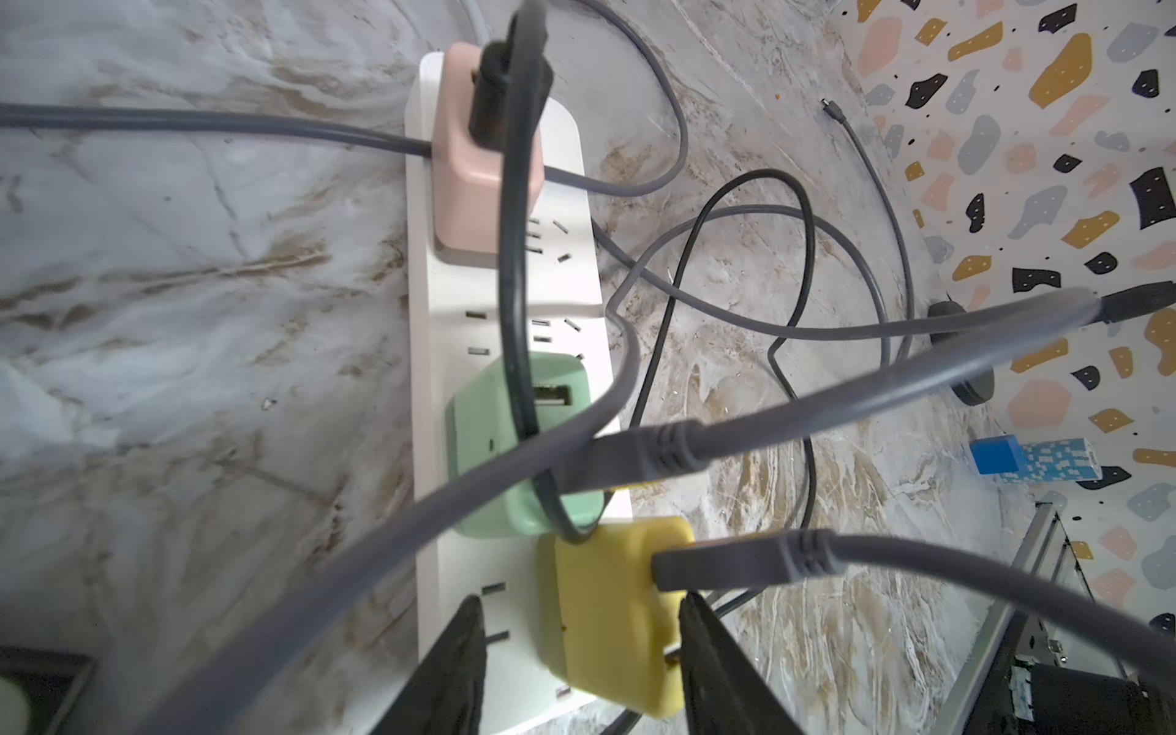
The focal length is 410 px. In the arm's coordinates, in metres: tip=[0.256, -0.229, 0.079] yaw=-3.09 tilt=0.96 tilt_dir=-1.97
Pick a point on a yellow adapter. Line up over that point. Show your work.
Yellow adapter: pixel (610, 636)
Where the gripper would land: (516, 600)
Gap right in the image ≈ 0.008 m
Gap up in the image ≈ -0.004 m
Image right, in the arm's axes = (cos(yaw), sin(yaw)) = (cos(-3.09), sin(-3.09)) = (-0.999, -0.052)
Image up, in the arm's axes = (-sin(yaw), cos(yaw)) = (0.052, -0.999)
Move = gap right * image right + gap up * image up = 0.008 * (-0.999, -0.052) + (-0.004) * (0.052, -0.999) = (-0.008, 0.004) m
New position = tip + move = (0.256, -0.229) + (-0.008, 0.004) = (0.248, -0.225) m
Length of the move = sqrt((-0.008)^2 + 0.004^2) = 0.009 m
Lined up already (within 0.02 m)? 0.009 < 0.02, so yes
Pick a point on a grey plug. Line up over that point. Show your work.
Grey plug: pixel (732, 564)
Where the gripper would land: (516, 600)
Gap right in the image ≈ 0.014 m
Gap up in the image ≈ 0.011 m
Image right, in the arm's axes = (cos(yaw), sin(yaw)) = (cos(-3.09), sin(-3.09)) = (-0.999, -0.052)
Image up, in the arm's axes = (-sin(yaw), cos(yaw)) = (0.052, -0.999)
Move = gap right * image right + gap up * image up = 0.014 * (-0.999, -0.052) + 0.011 * (0.052, -0.999) = (-0.013, -0.012) m
New position = tip + move = (0.256, -0.229) + (-0.013, -0.012) = (0.243, -0.241) m
Length of the move = sqrt((-0.013)^2 + (-0.012)^2) = 0.018 m
Lined up already (within 0.02 m)? 0.018 < 0.02, so yes
